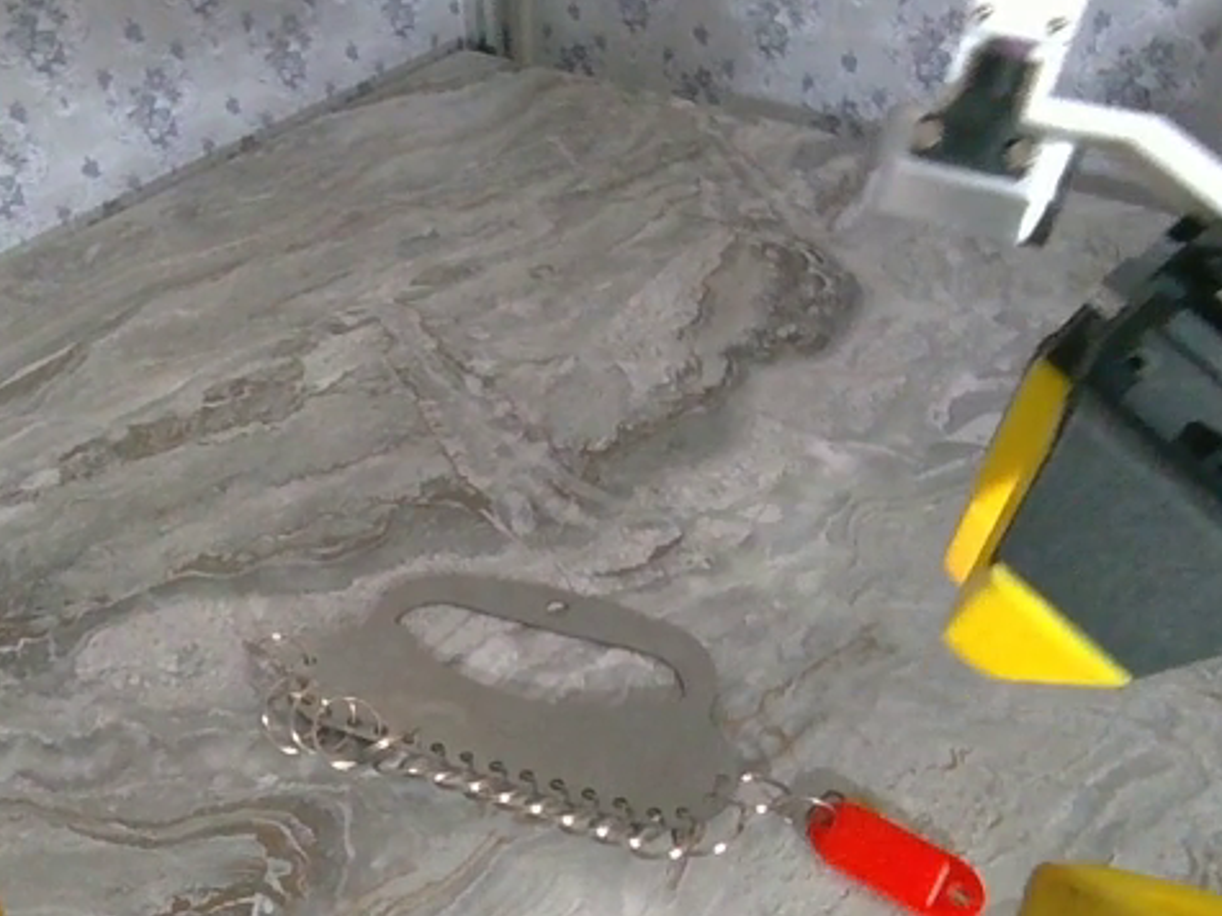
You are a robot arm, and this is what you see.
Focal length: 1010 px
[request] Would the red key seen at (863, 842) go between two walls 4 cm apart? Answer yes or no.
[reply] yes
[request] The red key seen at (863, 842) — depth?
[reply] I'd say 28.1 cm.
